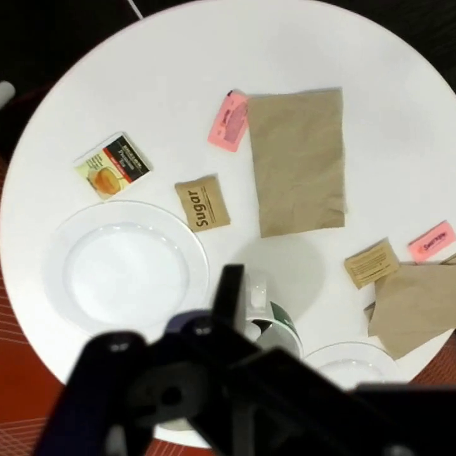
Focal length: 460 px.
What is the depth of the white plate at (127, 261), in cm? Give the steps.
Real size ≈ 18.5 cm
Edges: (45, 260), (208, 279)
Apparent size = √((208 - 45)² + (279 - 260)²) = 164 px
Distance = focal length × real size / apparent size = 460 × 18.5 / 164 = 51.9 cm
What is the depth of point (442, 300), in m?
0.63
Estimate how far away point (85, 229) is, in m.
0.52
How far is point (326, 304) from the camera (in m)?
0.62
